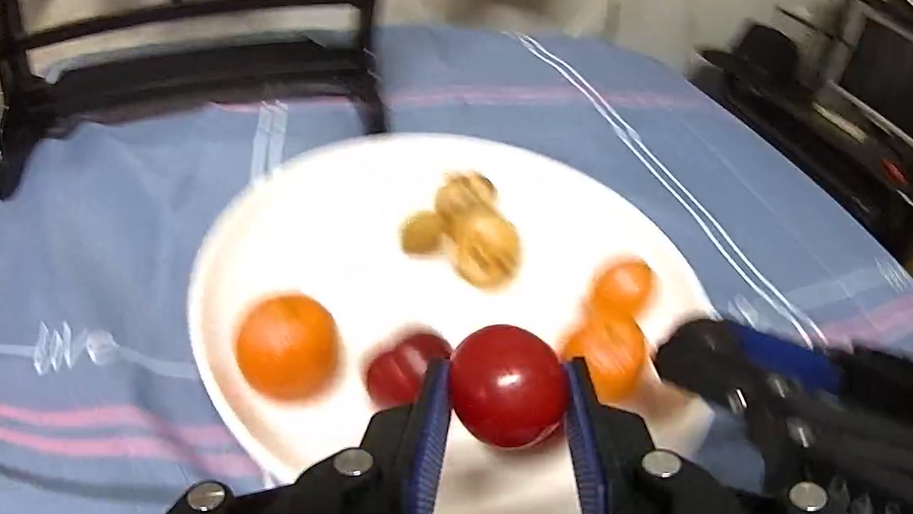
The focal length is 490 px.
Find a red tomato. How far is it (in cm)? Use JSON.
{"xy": [506, 377], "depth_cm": 10.9}
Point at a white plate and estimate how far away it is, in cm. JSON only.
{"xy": [314, 229], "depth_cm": 26.4}
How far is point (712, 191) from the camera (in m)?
0.389
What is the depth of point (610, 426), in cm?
9.2
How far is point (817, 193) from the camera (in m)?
0.450
